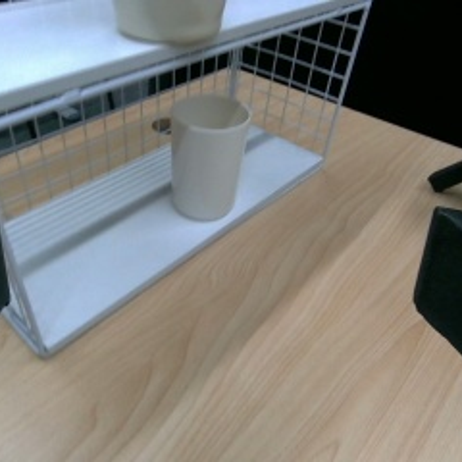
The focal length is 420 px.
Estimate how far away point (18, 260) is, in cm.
36.9
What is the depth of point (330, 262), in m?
0.402
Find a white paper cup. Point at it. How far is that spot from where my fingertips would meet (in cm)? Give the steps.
Where the fingertips would meet: at (218, 238), depth ≈ 11.2 cm
White paper cup: at (210, 118), depth ≈ 40.6 cm
Forward = object depth − fingertip depth = 40.6 − 11.2 = 29.4 cm
Right of the fingertips ≈ 1.9 cm
Down from the fingertips ≈ -11.2 cm
Distance = √(forward² + right² + down²) = √(29.4² + 1.9² + (-11.2)²) = 31.5 cm
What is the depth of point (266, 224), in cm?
44.2
